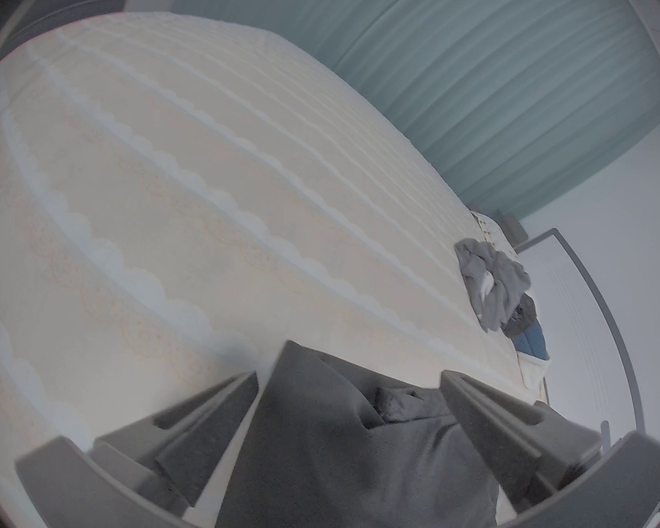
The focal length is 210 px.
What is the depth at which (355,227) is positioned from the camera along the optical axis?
0.22 metres

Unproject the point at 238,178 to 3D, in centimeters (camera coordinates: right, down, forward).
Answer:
(-7.4, -6.8, 15.5)

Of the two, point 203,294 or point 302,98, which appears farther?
point 302,98

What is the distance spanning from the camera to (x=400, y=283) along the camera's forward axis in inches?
8.54

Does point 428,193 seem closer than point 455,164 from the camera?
Yes

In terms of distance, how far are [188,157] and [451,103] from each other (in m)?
1.47

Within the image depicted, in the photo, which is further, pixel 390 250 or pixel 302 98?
pixel 302 98

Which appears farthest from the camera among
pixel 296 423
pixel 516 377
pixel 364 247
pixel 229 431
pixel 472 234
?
pixel 472 234

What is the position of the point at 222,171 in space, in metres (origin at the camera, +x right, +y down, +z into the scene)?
(-0.086, -0.074, 0.149)

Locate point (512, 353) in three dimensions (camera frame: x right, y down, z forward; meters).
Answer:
(0.501, 0.244, 0.413)

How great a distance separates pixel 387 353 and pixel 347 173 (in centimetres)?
22.8

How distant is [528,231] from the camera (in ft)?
3.66

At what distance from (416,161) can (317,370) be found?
32.24 inches

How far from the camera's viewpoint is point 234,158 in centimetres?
16.2

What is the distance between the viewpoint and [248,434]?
0.08m

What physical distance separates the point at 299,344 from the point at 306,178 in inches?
6.43

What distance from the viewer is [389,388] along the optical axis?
130mm

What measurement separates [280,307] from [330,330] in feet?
0.13

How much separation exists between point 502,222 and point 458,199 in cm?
69.7

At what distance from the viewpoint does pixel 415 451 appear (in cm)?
10.6

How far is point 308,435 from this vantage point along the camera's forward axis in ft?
0.28

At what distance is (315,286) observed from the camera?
5.90 inches

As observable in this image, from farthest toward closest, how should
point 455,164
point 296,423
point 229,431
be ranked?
1. point 455,164
2. point 296,423
3. point 229,431
